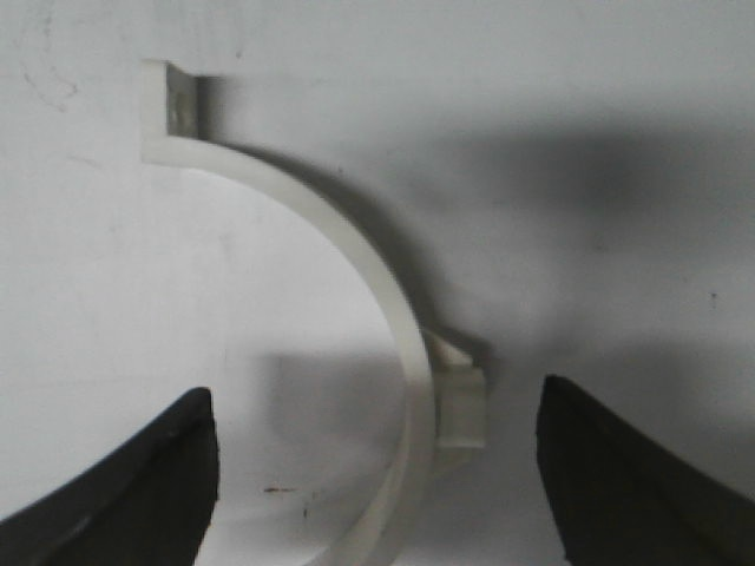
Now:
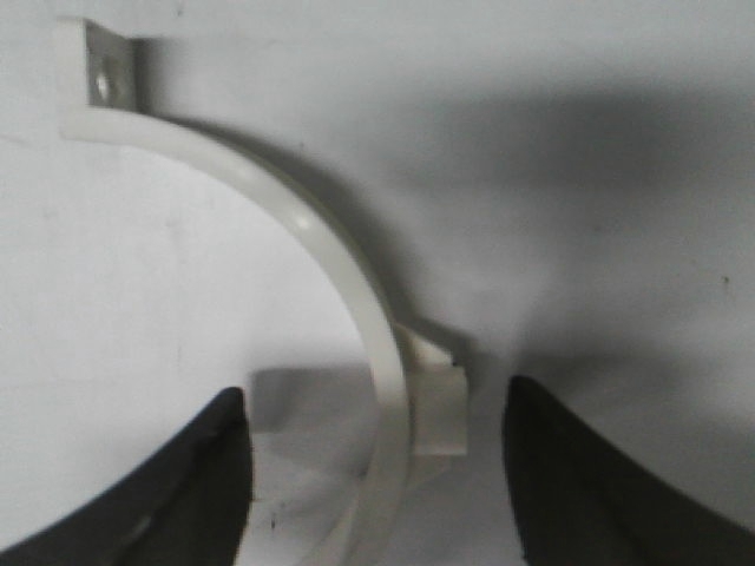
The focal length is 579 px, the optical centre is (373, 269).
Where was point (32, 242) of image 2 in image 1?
[100, 251]
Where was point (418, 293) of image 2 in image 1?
[440, 302]
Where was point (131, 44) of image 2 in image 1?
[195, 81]
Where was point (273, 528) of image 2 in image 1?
[305, 517]
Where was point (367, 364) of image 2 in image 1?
[397, 364]
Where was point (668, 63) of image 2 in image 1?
[661, 104]
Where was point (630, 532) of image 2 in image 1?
on the gripper
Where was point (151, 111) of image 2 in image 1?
[212, 139]
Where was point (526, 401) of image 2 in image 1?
on the gripper
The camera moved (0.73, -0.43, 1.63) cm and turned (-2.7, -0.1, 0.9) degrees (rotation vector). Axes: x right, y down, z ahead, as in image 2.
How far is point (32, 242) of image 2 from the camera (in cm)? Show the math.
Match in image 1: (100, 251)
Lens distortion: small
Corrected for the turn = (100, 251) rotated by (2.7, 0.1, -0.9) degrees = (100, 228)
Shift in x = 100 - 32 = 68 px
Pixels from centre = 100 - 373 = -273 px
Depth = (focal length × move right - pixels from centre × move ahead) / shift = (579 × 0.73 - (-273) × 1.63) / 68 = (422.67 - (-444.99)) / 68 = 867.66 / 68 = 12.8 cm
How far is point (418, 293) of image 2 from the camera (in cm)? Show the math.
Match in image 1: (440, 302)
Lens distortion: small
Corrected for the turn = (440, 302) rotated by (2.7, 0.1, -0.9) degrees = (441, 274)
Shift in x = 441 - 418 = 23 px
Pixels from centre = 441 - 373 = 68 px
Depth = (focal length × move right - pixels from centre × move ahead) / shift = (579 × 0.73 - 68 × 1.63) / 23 = (422.67 - 110.84) / 23 = 311.83 / 23 = 13.6 cm
